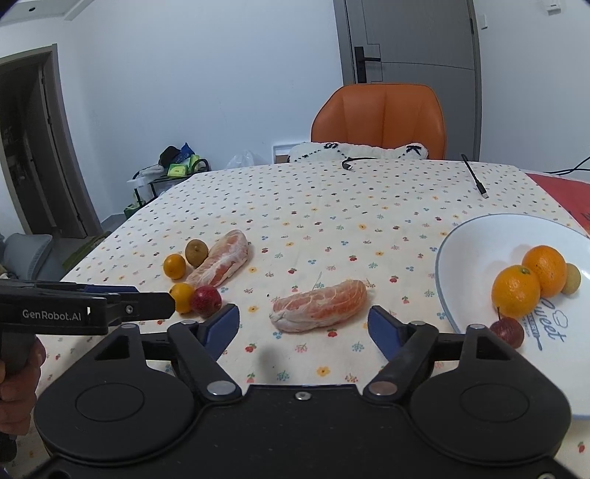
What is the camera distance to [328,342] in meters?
0.175

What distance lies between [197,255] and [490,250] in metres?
0.276

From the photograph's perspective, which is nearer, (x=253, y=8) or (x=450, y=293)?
(x=450, y=293)

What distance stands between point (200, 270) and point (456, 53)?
1831mm

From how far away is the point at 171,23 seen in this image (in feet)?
4.344

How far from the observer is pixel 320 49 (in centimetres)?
136.9

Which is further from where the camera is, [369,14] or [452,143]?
[452,143]

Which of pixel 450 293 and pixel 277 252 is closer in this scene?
pixel 450 293

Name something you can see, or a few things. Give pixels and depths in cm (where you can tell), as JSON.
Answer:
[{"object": "white plate", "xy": [479, 251], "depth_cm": 19.8}, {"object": "small red apple", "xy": [507, 330], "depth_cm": 12.2}, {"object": "white cushion", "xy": [358, 151], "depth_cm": 83.9}, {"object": "orange chair", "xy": [380, 118], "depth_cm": 86.4}, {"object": "small pale fruit", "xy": [572, 278]}]

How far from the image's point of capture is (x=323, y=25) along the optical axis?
127.4 cm

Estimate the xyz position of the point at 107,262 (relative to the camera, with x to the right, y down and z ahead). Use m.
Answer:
(-0.262, 0.027, 0.301)

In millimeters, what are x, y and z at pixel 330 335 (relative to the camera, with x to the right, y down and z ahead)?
(19, 63, 181)

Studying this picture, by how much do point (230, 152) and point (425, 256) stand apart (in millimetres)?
1830

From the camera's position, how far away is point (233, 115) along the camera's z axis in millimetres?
1682

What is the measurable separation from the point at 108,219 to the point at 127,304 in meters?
2.952

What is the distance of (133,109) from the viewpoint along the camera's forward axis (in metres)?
1.721

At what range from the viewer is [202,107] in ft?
5.485

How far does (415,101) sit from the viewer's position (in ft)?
2.484
